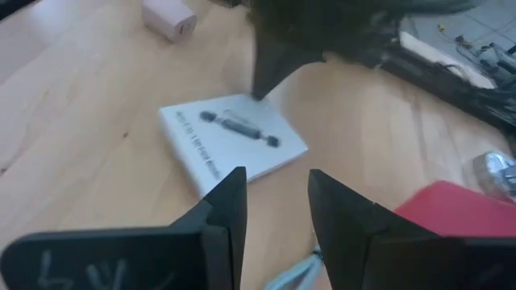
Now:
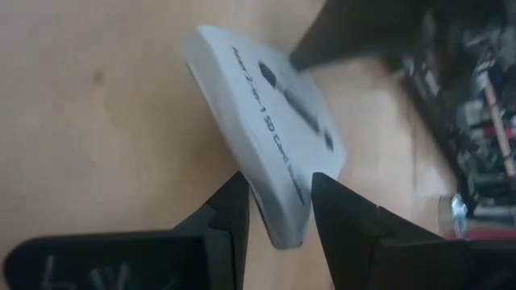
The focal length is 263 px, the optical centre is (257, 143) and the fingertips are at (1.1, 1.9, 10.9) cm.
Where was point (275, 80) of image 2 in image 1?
[214, 117]
